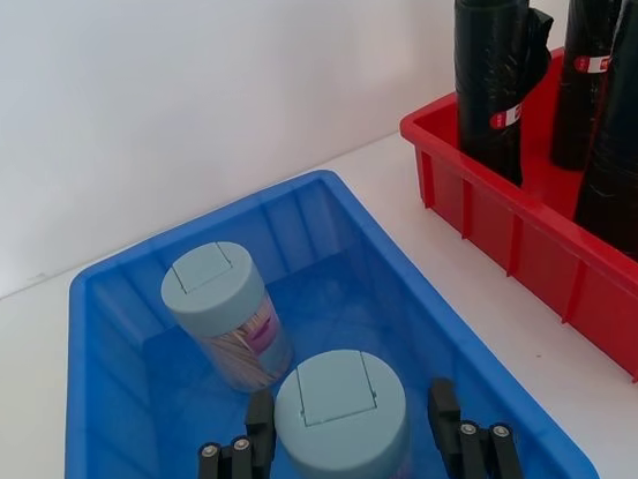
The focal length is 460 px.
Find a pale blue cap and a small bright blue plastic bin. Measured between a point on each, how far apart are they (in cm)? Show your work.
Pale blue cap: pixel (339, 427), depth ≈ 16.1 cm
Small bright blue plastic bin: pixel (309, 229), depth ≈ 31.6 cm
Offset across the image ≈ 8.0 cm
Depth offset = 31.6 - 16.1 = 15.5 cm
Total distance = √(offset across the image² + depth offset²) = √(8.0² + 15.5²) = 17.4 cm
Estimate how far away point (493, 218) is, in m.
0.29
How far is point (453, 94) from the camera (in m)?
0.35
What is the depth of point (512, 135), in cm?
27.5
